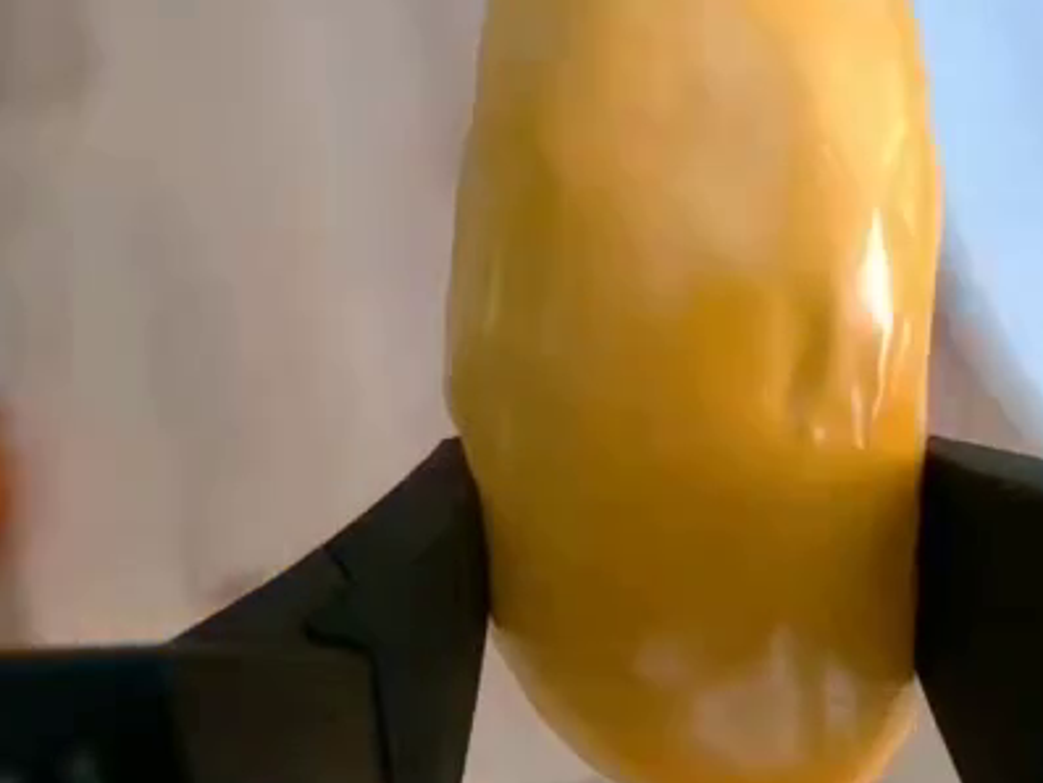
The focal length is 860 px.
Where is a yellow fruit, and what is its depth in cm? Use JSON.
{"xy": [697, 208], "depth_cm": 8.2}
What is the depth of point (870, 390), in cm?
8.5
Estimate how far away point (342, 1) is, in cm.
22.0
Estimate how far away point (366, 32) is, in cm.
21.9
